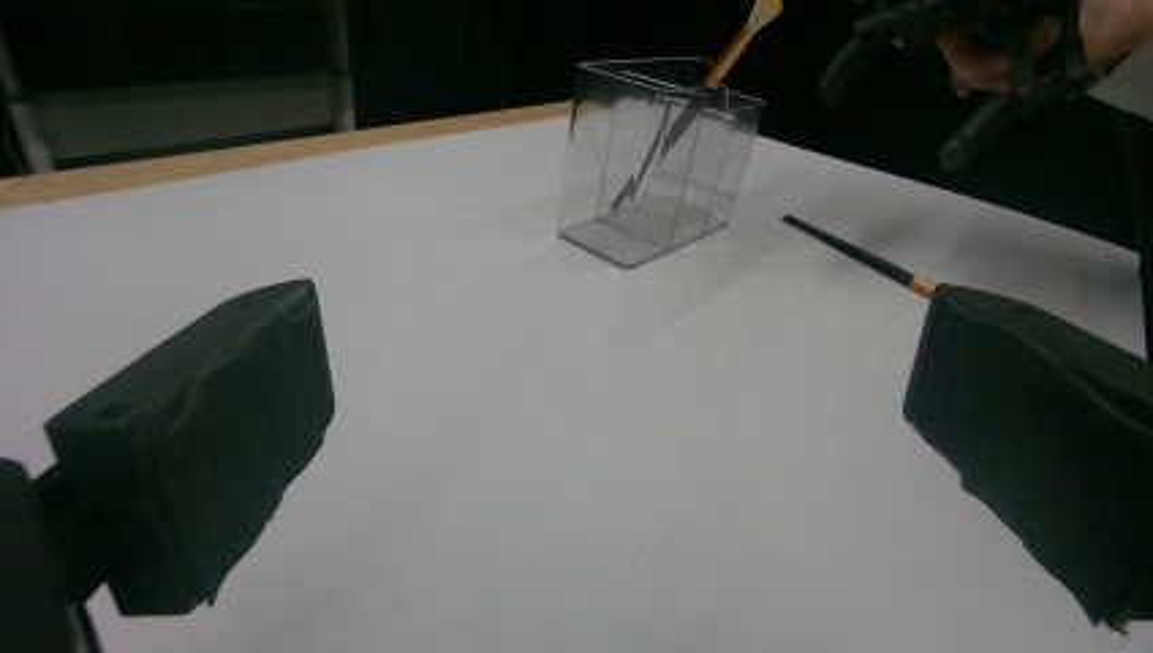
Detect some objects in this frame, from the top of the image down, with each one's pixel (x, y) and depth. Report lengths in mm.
1. clear plastic container: [656, 156], 314 mm
2. paintbrush: [874, 262], 397 mm

